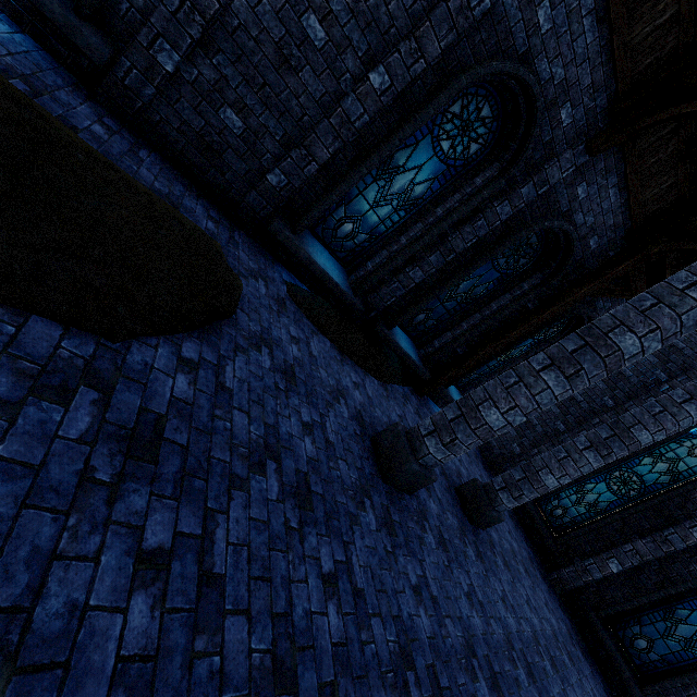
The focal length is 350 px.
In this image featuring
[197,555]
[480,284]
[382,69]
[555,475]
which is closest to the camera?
[197,555]

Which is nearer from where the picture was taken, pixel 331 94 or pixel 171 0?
pixel 171 0

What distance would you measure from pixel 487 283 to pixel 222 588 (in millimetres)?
7901

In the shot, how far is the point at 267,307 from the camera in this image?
15.8 feet

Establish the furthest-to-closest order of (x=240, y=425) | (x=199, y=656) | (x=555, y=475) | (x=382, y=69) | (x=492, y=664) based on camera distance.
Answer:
(x=555, y=475) > (x=382, y=69) > (x=492, y=664) > (x=240, y=425) > (x=199, y=656)

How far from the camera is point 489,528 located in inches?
293

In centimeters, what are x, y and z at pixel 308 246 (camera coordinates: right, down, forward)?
(-69, -177, 607)

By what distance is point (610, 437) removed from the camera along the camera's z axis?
5.96 meters

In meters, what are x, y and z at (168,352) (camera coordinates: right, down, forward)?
(-1.46, 0.03, 2.82)

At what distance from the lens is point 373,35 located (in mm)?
4465

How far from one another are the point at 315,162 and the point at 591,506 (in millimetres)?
11277

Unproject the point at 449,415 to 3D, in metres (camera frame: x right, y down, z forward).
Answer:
(1.32, 0.88, 4.58)

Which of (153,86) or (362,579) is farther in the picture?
(153,86)

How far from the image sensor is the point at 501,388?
4.34m

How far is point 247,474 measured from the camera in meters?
2.76

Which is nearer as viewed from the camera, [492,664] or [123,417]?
[123,417]

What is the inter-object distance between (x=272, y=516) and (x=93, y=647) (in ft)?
4.36

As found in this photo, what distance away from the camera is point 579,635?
8.47m

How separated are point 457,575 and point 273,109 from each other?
6.90 meters

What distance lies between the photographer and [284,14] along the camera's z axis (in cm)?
417

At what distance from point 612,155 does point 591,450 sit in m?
5.26

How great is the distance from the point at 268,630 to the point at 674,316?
4668mm

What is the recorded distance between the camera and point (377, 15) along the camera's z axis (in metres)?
4.35
